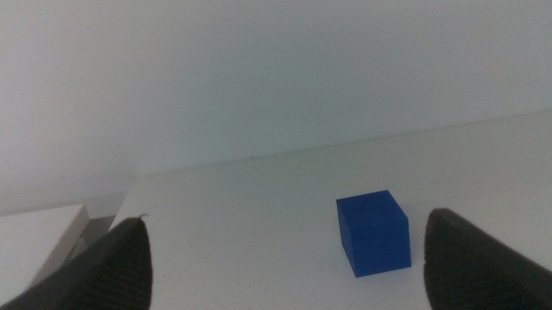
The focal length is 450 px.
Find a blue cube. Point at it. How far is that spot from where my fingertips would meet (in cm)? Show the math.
Where the fingertips would meet: pixel (287, 248), depth ≈ 11.9 cm
Blue cube: pixel (375, 233), depth ≈ 37.4 cm
Ahead = object depth - fingertip depth = 37.4 - 11.9 = 25.5 cm
Right of the fingertips ≈ 8.1 cm
Down from the fingertips ≈ 5.4 cm
Total distance = √(ahead² + right² + down²) = √(25.5² + 8.1² + 5.4²) = 27.3 cm
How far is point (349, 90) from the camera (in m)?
0.621
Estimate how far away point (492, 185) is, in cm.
49.1
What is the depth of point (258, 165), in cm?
62.8
